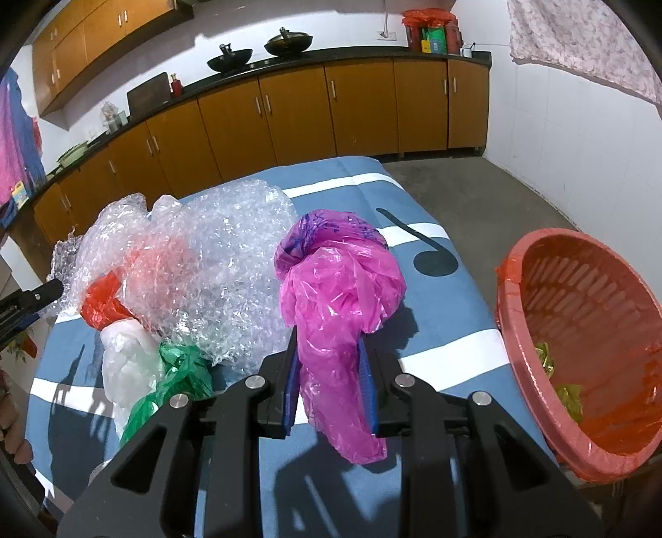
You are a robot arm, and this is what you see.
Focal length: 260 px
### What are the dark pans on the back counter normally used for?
They are normally used for cooking food.

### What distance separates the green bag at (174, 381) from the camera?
11 cm

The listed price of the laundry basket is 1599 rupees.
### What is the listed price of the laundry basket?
1599 rupees

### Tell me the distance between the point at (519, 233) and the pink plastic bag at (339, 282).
120 cm

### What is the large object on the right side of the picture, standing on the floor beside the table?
It is a reddish-pink plastic basket or bin.

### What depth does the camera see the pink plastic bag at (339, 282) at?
11 cm

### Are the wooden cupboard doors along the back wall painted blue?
No, they are brown.

